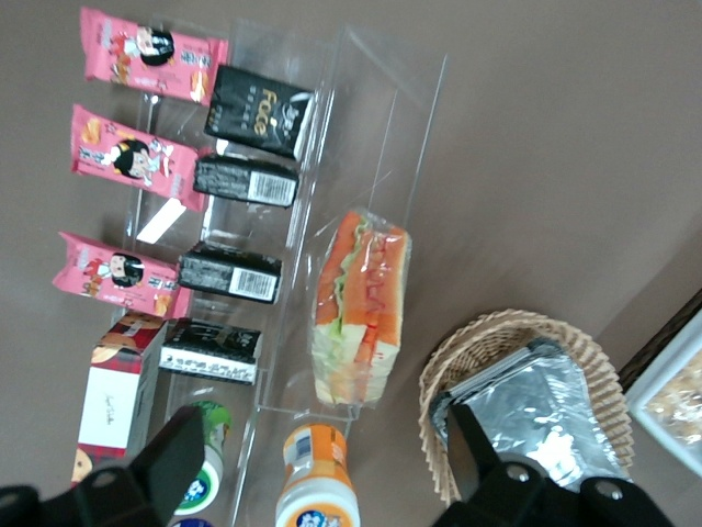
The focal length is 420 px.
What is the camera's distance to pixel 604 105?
459 millimetres

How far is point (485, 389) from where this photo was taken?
433mm

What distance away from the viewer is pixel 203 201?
0.389 metres

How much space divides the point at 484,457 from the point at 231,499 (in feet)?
1.547

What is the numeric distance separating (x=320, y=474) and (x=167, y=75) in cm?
33.2

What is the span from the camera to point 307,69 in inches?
16.43

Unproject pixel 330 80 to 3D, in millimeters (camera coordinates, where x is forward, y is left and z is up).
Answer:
(423, 25, 184)

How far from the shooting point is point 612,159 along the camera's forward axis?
18.67 inches

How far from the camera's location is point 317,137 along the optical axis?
0.434 m

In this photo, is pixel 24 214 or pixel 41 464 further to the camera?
pixel 41 464

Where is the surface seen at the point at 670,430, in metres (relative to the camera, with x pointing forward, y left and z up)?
(0.524, -0.394, -0.209)

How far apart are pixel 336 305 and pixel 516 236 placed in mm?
326

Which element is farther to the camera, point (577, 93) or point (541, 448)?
point (541, 448)

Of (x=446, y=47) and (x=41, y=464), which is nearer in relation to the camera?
(x=446, y=47)

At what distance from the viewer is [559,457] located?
498mm

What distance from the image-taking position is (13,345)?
44.9cm

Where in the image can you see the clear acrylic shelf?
(362, 144)

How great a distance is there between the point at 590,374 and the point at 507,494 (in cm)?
46.6
